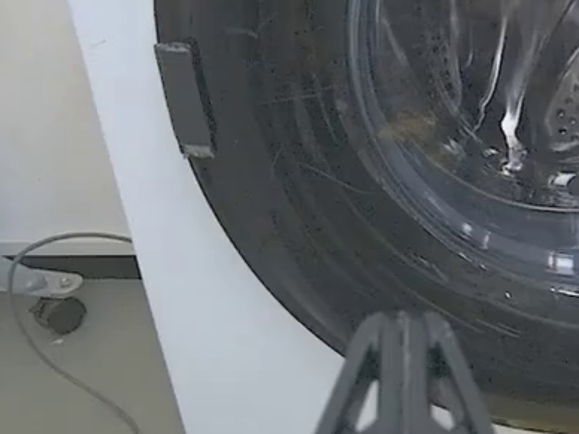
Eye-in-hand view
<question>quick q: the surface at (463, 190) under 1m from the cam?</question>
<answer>yes</answer>
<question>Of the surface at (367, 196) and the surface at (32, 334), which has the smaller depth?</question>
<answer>the surface at (367, 196)</answer>
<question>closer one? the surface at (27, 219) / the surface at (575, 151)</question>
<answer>the surface at (575, 151)</answer>
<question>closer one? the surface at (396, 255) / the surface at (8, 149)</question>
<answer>the surface at (396, 255)</answer>
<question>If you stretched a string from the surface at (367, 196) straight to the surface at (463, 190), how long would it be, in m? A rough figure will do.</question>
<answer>0.07m</answer>
